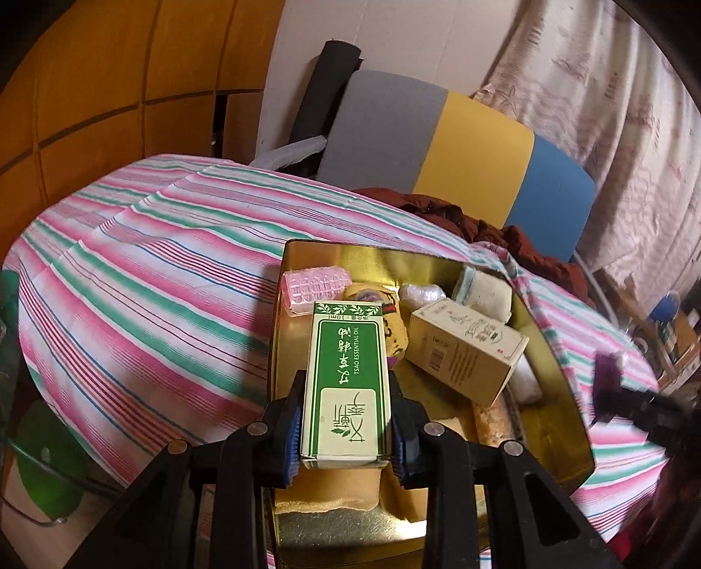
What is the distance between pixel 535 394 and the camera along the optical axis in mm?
217

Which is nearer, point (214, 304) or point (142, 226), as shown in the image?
point (214, 304)

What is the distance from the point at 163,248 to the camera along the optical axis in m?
0.28

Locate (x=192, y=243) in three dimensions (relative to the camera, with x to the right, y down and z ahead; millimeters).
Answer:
(-193, -80, 299)

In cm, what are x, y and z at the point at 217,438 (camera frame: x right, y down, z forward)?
(-9.0, 9.5, 16.0)

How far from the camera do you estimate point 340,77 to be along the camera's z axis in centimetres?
79.9

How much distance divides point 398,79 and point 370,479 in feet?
3.74

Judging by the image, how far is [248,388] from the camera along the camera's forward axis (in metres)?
0.20

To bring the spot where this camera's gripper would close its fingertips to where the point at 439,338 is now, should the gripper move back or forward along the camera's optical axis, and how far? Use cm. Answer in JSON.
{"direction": "forward", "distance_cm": 7.9}

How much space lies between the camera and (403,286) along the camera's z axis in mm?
273

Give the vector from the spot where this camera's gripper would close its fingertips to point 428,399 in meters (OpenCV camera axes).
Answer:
(0.074, 0.047, 0.088)

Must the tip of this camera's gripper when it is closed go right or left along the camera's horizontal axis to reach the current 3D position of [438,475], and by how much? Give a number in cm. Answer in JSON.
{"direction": "right", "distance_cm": 2.5}

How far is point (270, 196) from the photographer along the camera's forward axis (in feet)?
1.40

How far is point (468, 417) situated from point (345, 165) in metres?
0.97

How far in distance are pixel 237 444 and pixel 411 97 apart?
3.588 feet

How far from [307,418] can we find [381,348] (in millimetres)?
40

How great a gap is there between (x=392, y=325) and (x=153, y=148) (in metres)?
0.96

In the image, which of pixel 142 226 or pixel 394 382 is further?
pixel 142 226

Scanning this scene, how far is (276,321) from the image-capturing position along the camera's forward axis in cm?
18.1

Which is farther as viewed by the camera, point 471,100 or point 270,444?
point 471,100

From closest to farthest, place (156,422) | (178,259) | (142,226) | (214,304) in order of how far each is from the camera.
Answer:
(156,422)
(214,304)
(178,259)
(142,226)

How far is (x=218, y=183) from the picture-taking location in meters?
0.44

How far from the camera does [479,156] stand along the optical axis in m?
0.78

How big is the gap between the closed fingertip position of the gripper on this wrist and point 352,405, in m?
0.04

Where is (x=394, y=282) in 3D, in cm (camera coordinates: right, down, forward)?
(5.8, -2.6, 30.5)

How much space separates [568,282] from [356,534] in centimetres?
68.5

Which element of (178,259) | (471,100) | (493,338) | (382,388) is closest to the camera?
(382,388)
